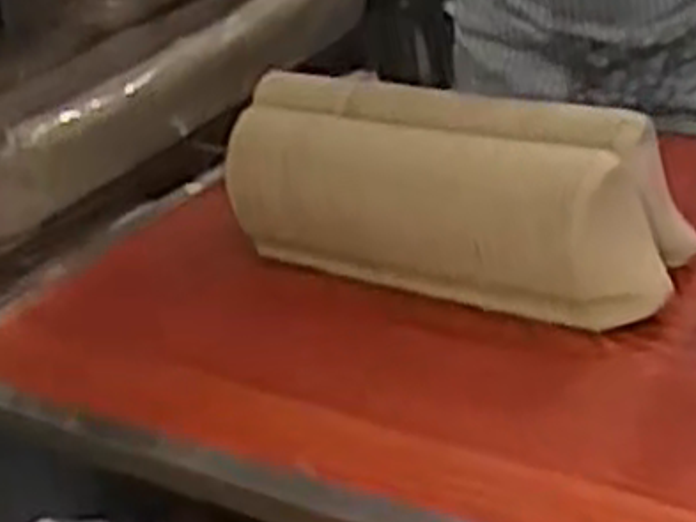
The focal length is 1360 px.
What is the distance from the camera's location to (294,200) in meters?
1.140

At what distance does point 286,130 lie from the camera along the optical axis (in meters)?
1.118

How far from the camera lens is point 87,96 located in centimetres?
177.9

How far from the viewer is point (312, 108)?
109.6cm

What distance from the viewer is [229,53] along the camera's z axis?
6.766 feet

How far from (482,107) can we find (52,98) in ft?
2.896

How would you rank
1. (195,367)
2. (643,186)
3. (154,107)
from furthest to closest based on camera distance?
(154,107) → (195,367) → (643,186)

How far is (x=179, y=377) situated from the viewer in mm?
1029

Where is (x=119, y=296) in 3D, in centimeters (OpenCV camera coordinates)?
(-18.8, 2.9, 115.5)

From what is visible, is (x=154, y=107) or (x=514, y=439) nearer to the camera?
(x=514, y=439)

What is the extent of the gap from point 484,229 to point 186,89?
3.648 ft

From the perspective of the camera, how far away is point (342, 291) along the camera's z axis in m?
1.093

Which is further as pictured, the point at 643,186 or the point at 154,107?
the point at 154,107

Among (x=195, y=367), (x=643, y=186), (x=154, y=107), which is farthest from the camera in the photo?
(x=154, y=107)

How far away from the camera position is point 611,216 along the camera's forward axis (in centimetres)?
92.5

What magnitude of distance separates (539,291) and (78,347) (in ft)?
1.222

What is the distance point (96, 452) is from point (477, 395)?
0.266 metres

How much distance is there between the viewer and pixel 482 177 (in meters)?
0.970

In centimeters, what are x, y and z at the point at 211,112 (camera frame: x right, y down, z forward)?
(-20.2, -22.2, 205.0)

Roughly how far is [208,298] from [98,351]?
0.100 metres

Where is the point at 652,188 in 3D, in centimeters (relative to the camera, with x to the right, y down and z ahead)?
(21.1, -5.0, 93.1)

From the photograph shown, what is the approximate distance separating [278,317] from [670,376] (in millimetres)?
330
